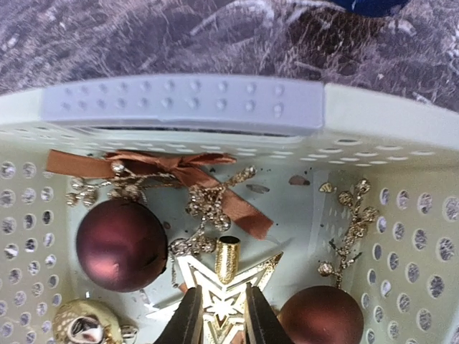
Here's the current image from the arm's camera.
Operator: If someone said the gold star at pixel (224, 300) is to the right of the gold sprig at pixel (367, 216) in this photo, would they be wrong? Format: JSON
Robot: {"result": "yes"}
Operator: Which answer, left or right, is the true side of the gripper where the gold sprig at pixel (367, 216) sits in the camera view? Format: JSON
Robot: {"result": "right"}
